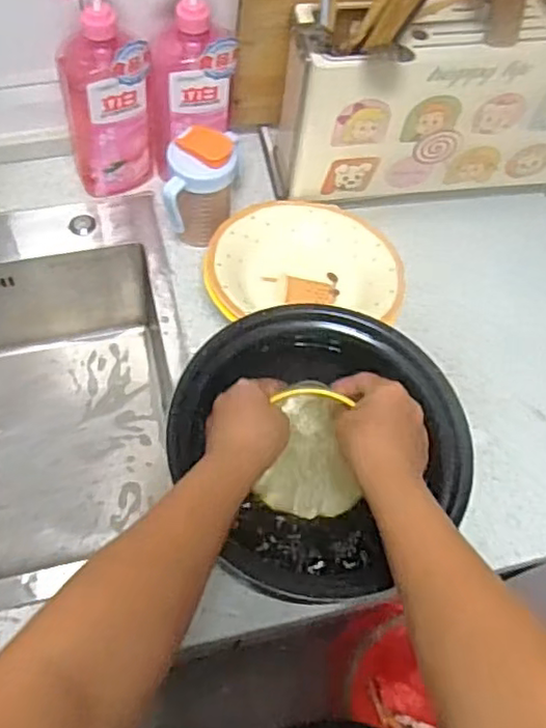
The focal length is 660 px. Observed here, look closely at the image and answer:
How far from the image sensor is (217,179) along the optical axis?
68.0cm

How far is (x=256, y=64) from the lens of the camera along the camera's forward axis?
0.711m

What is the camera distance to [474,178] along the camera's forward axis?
79.2 cm

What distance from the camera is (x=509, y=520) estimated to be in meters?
0.663

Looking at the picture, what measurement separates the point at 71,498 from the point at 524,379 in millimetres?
554

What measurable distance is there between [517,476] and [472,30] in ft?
1.463

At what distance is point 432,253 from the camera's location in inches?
33.31

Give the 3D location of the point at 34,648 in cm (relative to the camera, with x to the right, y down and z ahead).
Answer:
(-10.8, 12.8, 30.2)

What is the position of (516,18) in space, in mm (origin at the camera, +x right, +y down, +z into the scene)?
(225, -321, 602)

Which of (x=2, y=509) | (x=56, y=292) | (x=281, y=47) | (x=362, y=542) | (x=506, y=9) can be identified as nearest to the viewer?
(x=362, y=542)

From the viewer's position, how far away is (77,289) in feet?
2.984

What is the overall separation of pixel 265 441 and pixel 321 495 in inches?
4.22

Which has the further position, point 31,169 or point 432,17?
point 31,169

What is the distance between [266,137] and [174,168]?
0.213 m

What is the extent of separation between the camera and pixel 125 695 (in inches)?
12.56

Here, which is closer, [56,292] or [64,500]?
[64,500]

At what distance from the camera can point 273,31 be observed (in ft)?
2.194

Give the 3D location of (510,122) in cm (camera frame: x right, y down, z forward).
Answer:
(25.8, -26.3, 71.6)

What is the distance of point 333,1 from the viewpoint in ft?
1.966

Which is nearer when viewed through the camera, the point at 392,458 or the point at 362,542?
the point at 392,458

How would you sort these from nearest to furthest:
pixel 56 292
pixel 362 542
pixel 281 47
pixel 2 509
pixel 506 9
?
pixel 362 542 < pixel 506 9 < pixel 281 47 < pixel 2 509 < pixel 56 292

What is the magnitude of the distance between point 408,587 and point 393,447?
9.9cm

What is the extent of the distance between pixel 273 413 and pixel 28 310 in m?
0.539
